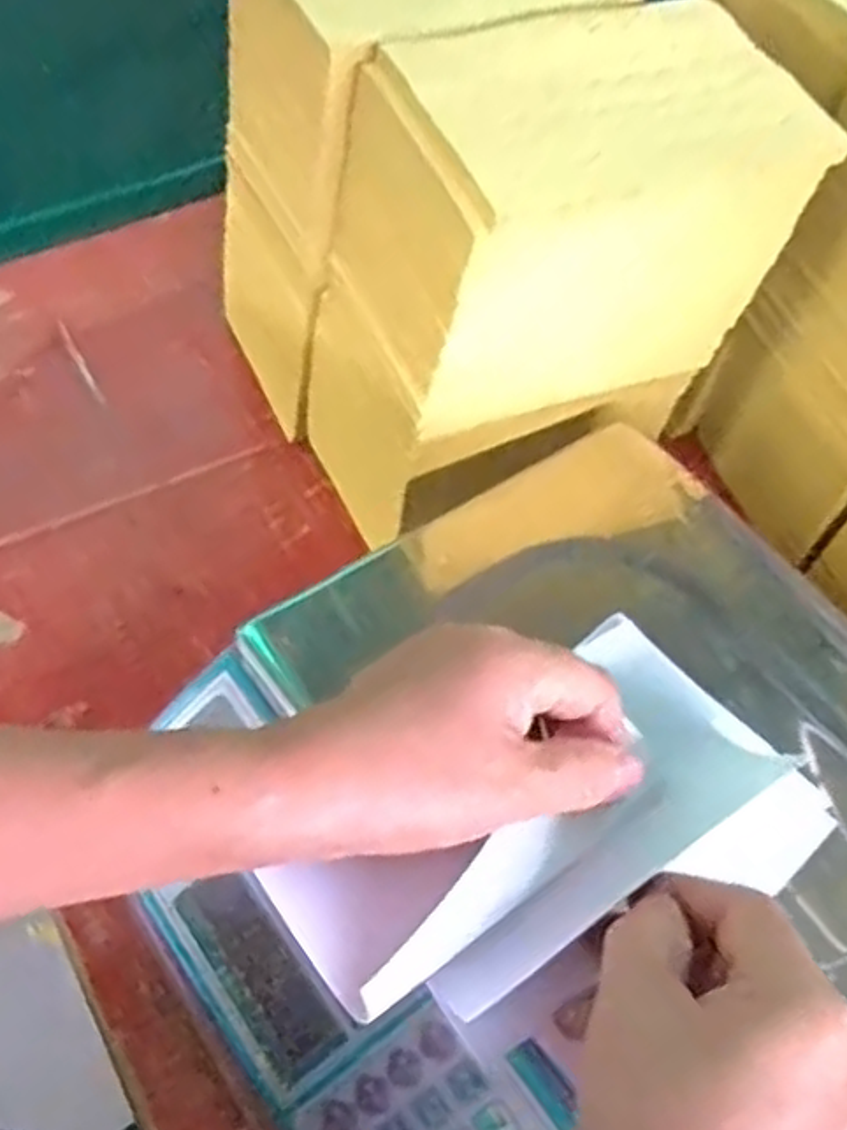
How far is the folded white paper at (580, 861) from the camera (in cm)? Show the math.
Edge pixels: (343, 1009), (742, 721)
Actual span ≈ 17.8 cm
Span in the image = √((742 − 343)² + (1009 − 721)²) = 492 px
Focal length ≈ 1010 px
Depth = focal length × actual span ÷ span in the image = 1010 × 17.8 ÷ 492 = 36.5 cm
